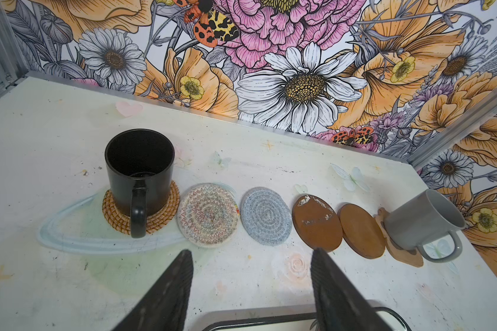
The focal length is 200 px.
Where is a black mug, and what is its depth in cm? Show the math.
Location: (139, 153)
Edge pixels: (134, 129), (150, 215)
Size in pixels = sqrt((150 - 134)**2 + (215 - 129)**2) = 87 px
Physical size ~ 12.0 cm
Distance from the camera = focal length * physical size / size in pixels = 200 * 12.0 / 87 = 27.6 cm
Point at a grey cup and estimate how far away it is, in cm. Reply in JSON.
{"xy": [429, 217], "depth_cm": 38.5}
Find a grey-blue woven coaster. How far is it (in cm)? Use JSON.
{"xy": [265, 212], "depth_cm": 38.2}
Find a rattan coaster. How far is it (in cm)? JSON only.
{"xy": [117, 219], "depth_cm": 28.7}
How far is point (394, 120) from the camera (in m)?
0.64
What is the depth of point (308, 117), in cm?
59.8
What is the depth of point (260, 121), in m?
0.59
